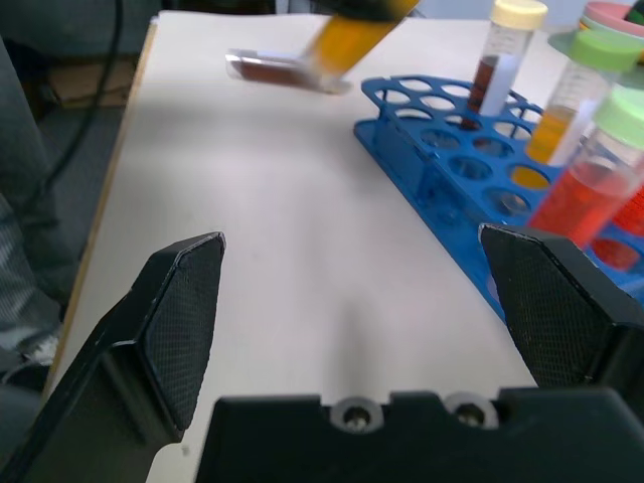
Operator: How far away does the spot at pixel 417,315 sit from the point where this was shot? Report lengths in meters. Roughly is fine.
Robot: 0.21 m
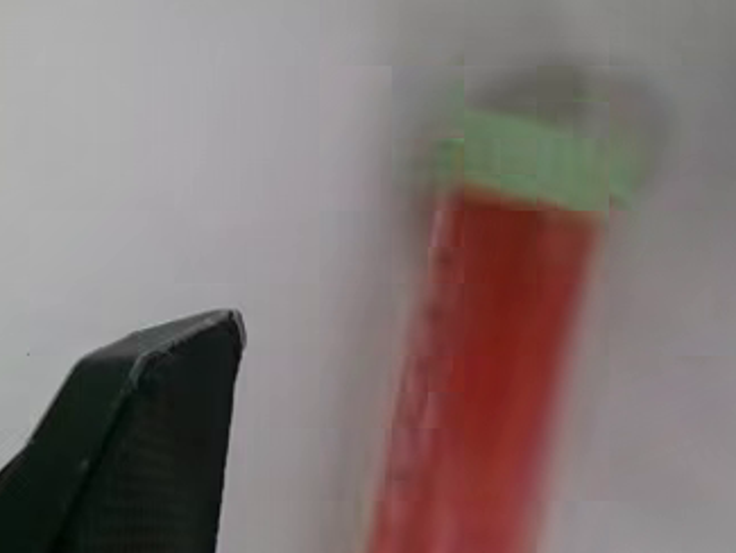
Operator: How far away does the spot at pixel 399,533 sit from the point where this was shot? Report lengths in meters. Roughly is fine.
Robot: 0.14 m
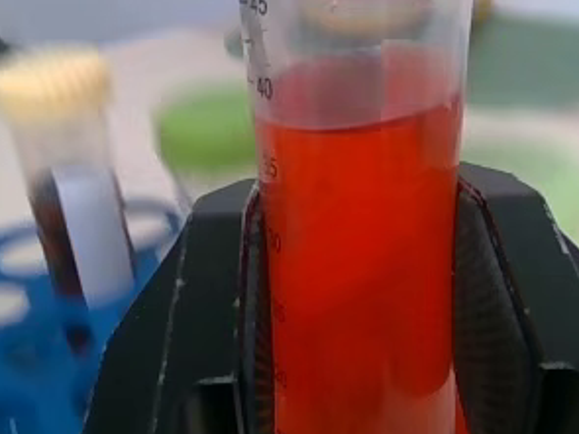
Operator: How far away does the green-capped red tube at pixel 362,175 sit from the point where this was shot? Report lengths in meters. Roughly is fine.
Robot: 0.08 m
